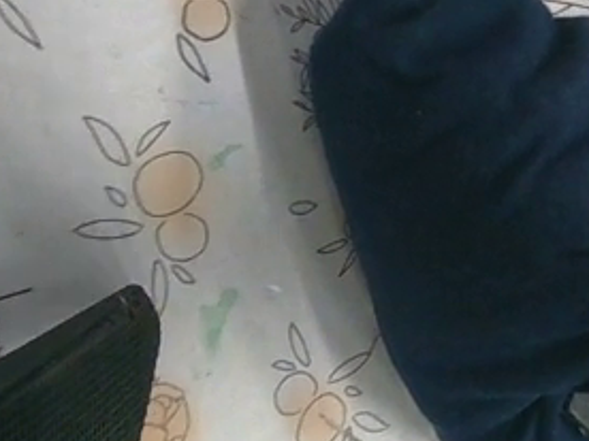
What is the distance between the camera and the spot @ [489, 226] (meters)? A rough figure will do. Return JSON.
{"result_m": 0.16}
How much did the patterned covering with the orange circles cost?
I can't tell from the photo.
So how far away from us is pixel [225, 39] in this picture (meters)? A rough figure will do. Return JSON.
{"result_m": 0.16}
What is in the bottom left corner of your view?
It is a black, textured object that looks like one of your gripper's fingers.
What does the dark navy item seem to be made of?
It seems to be made of soft fabric.
